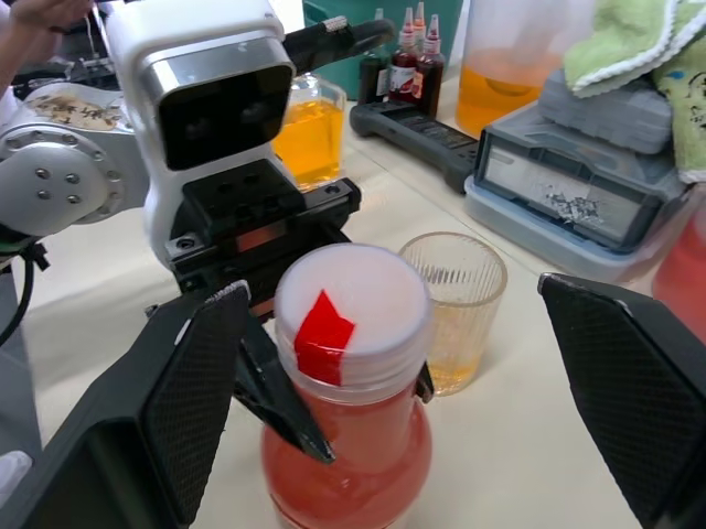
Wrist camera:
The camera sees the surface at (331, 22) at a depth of 18.0 centimeters.
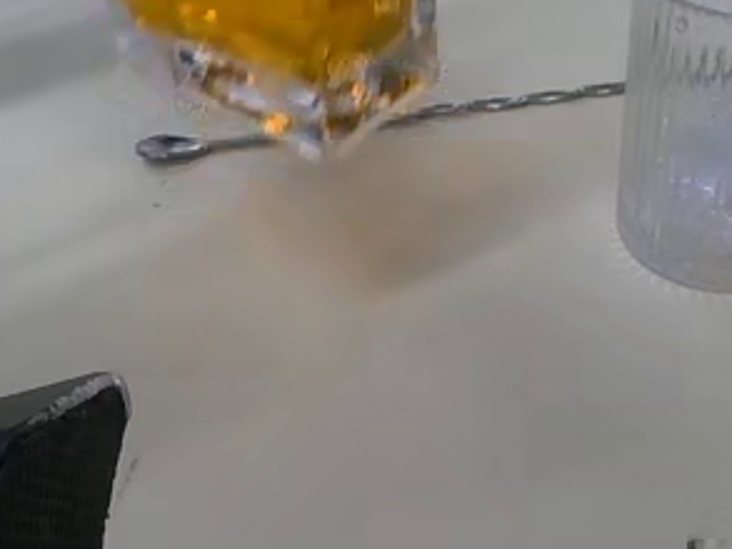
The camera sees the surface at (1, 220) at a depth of 35.3 centimeters.
